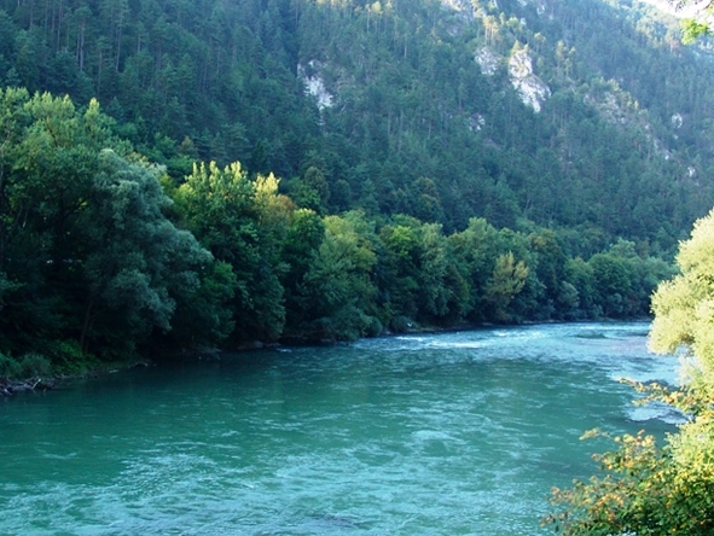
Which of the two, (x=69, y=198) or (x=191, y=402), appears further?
(x=69, y=198)

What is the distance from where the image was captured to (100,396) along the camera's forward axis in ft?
127

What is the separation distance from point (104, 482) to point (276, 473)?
518 cm

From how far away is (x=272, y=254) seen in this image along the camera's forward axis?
225 ft

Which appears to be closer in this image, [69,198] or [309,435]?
[309,435]

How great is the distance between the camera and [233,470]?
25594 millimetres

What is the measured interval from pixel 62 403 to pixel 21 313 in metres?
9.50

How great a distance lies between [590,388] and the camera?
147 ft

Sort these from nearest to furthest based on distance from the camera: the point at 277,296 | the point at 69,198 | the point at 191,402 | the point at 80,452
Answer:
1. the point at 80,452
2. the point at 191,402
3. the point at 69,198
4. the point at 277,296

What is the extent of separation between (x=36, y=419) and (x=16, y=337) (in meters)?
12.6

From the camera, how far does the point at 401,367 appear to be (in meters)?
52.8

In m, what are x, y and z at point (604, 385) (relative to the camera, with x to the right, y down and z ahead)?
(13.52, 6.45, 45.56)

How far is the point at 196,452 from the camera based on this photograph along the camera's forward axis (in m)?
27.9

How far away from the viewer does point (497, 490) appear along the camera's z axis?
78.7 ft

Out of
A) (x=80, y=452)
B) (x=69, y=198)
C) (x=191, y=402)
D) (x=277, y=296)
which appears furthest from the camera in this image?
(x=277, y=296)

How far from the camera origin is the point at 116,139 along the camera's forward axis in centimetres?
6076

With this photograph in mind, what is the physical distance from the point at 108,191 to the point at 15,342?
969 cm

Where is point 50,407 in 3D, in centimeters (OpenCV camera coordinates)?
(-1339, 609, 3513)

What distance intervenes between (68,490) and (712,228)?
32.6 meters

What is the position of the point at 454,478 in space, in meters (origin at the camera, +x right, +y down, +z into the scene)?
(2.99, 6.46, 25.24)

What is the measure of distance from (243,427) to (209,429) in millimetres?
1332

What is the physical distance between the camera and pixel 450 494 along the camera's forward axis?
23.6 metres
